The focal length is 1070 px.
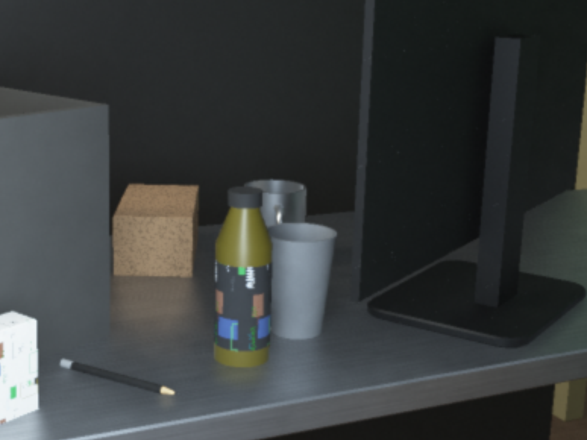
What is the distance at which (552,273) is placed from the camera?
1.254 metres

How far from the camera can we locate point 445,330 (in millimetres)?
1041

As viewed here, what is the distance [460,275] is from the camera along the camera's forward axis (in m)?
1.200

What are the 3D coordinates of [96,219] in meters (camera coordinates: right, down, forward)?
(-0.180, -0.001, 0.964)

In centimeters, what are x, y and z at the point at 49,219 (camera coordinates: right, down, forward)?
(-21.3, -0.1, 92.0)

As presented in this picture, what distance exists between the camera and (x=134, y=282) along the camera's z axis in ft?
3.807

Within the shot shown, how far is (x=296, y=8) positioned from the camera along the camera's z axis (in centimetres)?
159.1

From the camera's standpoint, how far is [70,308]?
0.959 m

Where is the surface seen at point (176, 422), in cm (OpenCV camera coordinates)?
(-9.1, 15.8, 83.1)

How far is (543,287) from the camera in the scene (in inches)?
46.02

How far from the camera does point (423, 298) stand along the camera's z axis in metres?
1.118

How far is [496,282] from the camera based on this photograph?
43.03 inches
